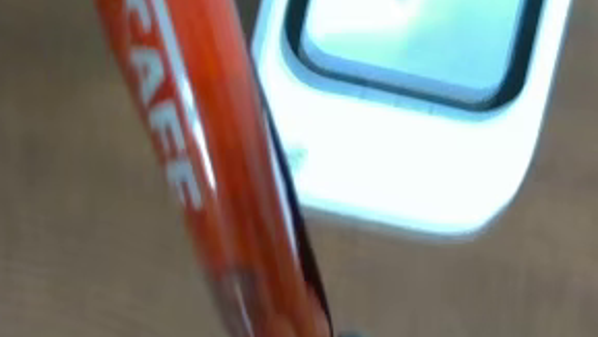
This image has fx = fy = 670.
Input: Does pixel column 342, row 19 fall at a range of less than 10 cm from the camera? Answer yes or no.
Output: no
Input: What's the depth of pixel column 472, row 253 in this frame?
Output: approx. 25.5 cm
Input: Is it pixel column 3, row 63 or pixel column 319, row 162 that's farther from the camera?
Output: pixel column 3, row 63
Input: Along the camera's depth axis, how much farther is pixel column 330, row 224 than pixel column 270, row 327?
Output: approx. 17.7 cm
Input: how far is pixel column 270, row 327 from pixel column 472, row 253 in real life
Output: approx. 19.1 cm
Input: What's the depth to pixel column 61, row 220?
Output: approx. 24.8 cm
